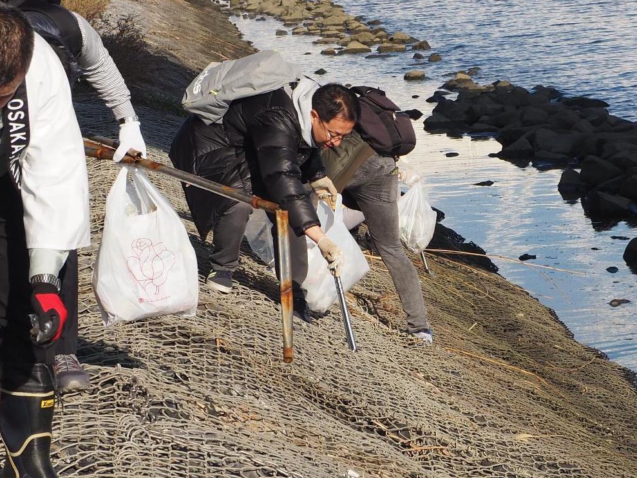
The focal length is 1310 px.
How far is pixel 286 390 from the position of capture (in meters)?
6.46

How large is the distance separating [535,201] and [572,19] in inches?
940

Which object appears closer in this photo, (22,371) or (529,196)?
(22,371)

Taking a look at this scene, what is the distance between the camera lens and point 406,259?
302 inches

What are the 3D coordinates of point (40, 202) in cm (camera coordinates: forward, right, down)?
(380, -80, -11)

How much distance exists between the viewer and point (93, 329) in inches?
251

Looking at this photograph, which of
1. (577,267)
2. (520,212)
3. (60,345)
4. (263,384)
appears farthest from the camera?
(520,212)

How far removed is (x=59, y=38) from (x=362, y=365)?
99.1 inches

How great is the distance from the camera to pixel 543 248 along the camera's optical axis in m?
13.8

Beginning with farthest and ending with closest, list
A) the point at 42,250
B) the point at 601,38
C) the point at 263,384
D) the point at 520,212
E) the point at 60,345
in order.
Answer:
1. the point at 601,38
2. the point at 520,212
3. the point at 263,384
4. the point at 60,345
5. the point at 42,250

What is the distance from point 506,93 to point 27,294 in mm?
20749

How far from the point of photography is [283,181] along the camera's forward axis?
6.41m

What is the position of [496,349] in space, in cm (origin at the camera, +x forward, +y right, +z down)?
(917, 125, 77)

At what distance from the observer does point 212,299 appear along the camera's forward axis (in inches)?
290

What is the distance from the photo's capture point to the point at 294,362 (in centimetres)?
677

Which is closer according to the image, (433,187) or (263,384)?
(263,384)

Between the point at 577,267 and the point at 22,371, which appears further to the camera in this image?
the point at 577,267

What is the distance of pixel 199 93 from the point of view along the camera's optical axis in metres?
7.07

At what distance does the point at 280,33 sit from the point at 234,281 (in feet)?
92.4

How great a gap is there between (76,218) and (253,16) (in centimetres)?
3753

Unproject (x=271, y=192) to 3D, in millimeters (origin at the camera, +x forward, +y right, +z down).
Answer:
(6468, -232, -228)

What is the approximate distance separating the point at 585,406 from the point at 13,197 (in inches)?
219

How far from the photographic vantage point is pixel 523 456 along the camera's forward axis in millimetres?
6746
